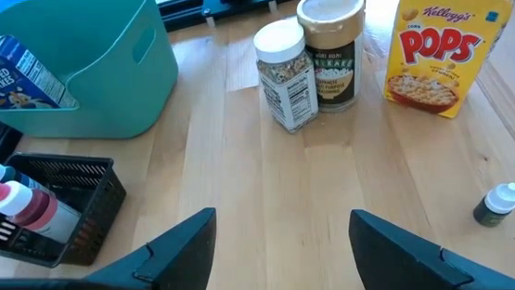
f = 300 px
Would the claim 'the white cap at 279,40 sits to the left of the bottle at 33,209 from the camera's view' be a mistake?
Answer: yes
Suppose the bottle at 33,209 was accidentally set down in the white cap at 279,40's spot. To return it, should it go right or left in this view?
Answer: left
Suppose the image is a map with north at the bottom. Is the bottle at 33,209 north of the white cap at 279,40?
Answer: yes
